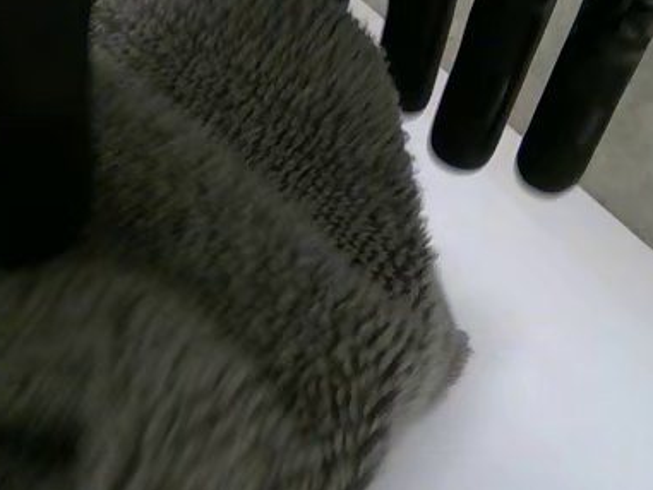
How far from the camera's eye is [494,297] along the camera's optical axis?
0.324 metres

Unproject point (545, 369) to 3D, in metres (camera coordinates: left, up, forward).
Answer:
(-0.095, -0.054, 0.295)

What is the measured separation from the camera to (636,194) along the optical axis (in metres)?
0.489

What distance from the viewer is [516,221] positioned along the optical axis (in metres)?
0.409

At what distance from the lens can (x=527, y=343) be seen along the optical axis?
305 mm

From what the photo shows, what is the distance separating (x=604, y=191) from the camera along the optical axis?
503 mm

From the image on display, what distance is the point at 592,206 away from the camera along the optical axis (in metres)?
0.488

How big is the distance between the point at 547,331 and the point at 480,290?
37 mm

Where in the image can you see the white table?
(612, 466)

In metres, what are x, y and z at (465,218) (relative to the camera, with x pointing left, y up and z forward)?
(-0.078, 0.015, 0.378)

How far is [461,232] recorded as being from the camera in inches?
14.33

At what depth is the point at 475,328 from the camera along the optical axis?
0.969ft
